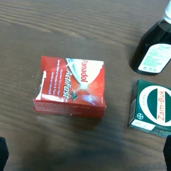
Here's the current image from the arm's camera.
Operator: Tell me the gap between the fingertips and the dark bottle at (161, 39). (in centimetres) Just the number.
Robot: 17.5
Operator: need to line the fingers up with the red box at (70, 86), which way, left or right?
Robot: left
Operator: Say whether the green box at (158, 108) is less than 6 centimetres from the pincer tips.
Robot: no
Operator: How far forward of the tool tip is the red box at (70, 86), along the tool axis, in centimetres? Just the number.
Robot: 10.5
